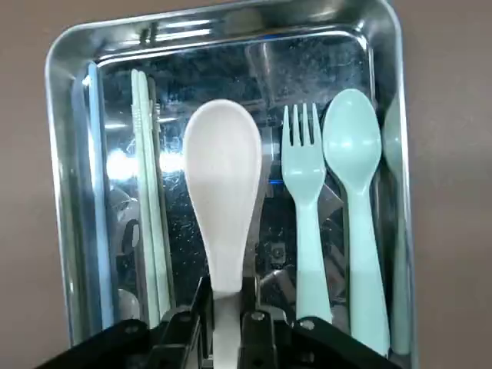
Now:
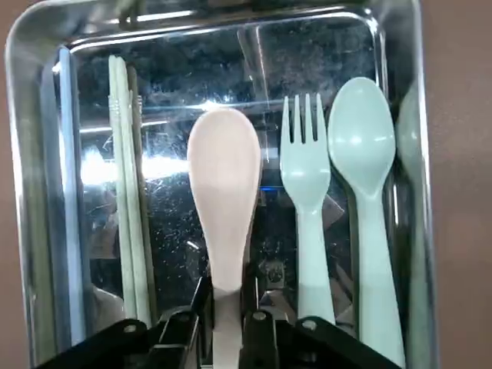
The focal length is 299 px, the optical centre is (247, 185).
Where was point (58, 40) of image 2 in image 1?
[87, 57]
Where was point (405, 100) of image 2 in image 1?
[389, 108]
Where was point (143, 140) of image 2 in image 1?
[161, 143]
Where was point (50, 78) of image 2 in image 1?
[80, 89]
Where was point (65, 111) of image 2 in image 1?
[94, 117]
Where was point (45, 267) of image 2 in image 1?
[78, 254]
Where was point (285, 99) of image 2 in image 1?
[285, 108]
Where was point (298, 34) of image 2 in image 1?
[297, 50]
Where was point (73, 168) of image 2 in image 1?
[101, 168]
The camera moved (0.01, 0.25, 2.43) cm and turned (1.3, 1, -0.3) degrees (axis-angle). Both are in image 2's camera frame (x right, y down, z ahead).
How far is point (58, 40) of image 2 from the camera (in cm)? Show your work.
Match in image 1: (87, 57)
Lens distortion: small
Corrected for the turn = (87, 57) rotated by (-1.3, -1, 0.3) degrees = (82, 63)
Disparity in x = 82 - 58 = 24 px
Pixels from centre = 82 - 247 = -165 px
Depth = (focal length × move right - pixels from centre × move ahead) / disparity = (299 × 0.01 - (-165) × 2.43) / 24 = (2.99 - (-400.95)) / 24 = 403.94 / 24 = 16.8 cm
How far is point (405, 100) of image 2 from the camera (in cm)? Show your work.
Match in image 1: (389, 108)
Lens distortion: small
Corrected for the turn = (389, 108) rotated by (-1.3, -1, 0.3) degrees = (382, 117)
Disparity in x = 382 - 405 = -23 px
Pixels from centre = 382 - 247 = 135 px
Depth = (focal length × move right - pixels from centre × move ahead) / disparity = (299 × 0.01 - 135 × 2.43) / (-23) = (2.99 - 328.05) / (-23) = -325.06 / (-23) = 14.1 cm
